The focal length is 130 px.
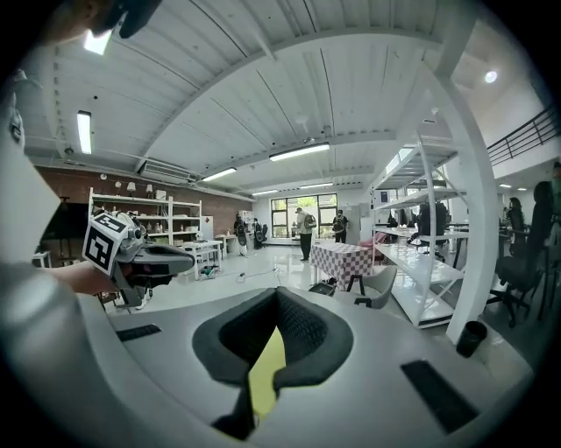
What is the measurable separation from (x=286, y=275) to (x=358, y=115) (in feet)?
11.284

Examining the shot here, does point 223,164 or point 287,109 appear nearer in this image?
point 287,109

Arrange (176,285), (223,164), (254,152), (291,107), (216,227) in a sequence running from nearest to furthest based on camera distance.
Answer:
(291,107) → (176,285) → (254,152) → (223,164) → (216,227)

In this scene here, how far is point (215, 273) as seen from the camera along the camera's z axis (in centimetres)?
295.9

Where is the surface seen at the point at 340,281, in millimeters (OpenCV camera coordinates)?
(821, 793, 1572)

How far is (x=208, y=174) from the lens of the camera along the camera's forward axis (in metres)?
3.644

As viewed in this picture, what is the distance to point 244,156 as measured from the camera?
119.02 inches

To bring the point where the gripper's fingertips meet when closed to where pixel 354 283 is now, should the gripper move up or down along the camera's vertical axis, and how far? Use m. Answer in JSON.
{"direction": "down", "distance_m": 0.882}

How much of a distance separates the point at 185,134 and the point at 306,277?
373.0cm

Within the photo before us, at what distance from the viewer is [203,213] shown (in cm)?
455.9

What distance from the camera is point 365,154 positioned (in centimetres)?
284.5

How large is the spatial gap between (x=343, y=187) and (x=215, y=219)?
5391 mm

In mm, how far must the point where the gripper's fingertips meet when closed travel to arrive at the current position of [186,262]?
185

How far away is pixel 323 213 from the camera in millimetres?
5199

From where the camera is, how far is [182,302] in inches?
65.32

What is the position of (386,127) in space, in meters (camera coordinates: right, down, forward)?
(2.009, -1.760, 1.747)

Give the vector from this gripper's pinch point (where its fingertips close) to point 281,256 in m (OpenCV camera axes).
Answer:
(0.127, 1.175, 4.390)

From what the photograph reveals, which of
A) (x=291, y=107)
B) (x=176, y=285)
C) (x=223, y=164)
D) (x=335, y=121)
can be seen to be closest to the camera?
(x=291, y=107)

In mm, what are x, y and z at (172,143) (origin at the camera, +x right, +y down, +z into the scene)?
(-2157, -1582, 2039)

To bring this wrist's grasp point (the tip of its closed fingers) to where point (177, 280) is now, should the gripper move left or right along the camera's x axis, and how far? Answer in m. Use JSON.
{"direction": "left", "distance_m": 2.225}

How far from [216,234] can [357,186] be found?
604.5 cm

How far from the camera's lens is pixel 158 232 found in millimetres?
2674

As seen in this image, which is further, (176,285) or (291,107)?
(176,285)

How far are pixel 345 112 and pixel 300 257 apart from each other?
397.7 centimetres

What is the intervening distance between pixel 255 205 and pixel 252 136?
349.7 centimetres

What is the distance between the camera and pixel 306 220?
12.277 feet

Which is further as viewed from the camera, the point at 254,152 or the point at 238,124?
the point at 254,152
